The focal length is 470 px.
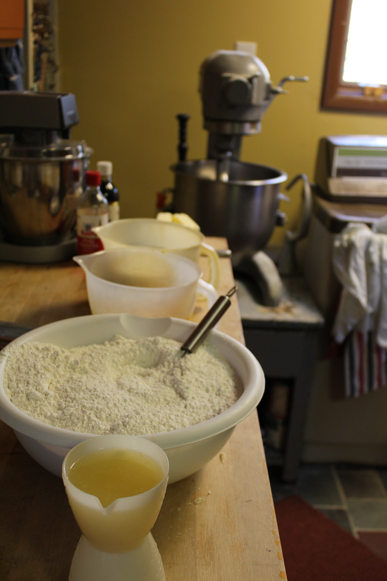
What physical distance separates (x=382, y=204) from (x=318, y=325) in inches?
20.9

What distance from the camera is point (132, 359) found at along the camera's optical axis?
0.62m

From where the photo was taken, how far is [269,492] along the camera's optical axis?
0.54 m

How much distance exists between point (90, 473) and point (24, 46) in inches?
60.1

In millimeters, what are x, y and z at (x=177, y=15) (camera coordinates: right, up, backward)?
(-64, 1104, -1904)

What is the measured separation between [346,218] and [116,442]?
53.8 inches

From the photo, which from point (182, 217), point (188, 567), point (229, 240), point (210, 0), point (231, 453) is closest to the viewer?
point (188, 567)

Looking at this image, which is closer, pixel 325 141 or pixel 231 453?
pixel 231 453

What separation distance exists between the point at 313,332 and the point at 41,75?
1.37 m

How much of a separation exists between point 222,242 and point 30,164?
1.92 feet

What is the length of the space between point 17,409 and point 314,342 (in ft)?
4.17

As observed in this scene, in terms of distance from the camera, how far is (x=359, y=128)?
2.08 metres

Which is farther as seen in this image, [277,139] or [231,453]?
[277,139]

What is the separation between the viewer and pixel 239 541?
476mm

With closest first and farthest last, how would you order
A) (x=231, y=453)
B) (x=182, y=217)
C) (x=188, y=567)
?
(x=188, y=567) → (x=231, y=453) → (x=182, y=217)

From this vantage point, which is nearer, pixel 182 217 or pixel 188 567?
pixel 188 567

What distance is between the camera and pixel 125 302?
0.76 m

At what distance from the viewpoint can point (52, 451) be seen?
1.50 ft

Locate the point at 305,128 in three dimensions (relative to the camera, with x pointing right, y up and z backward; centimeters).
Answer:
(49, 71, -207)

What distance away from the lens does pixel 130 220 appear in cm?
100

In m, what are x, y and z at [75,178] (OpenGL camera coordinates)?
(-0.29, 0.27, -1.15)

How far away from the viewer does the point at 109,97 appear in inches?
79.0

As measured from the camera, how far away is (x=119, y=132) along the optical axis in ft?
6.75
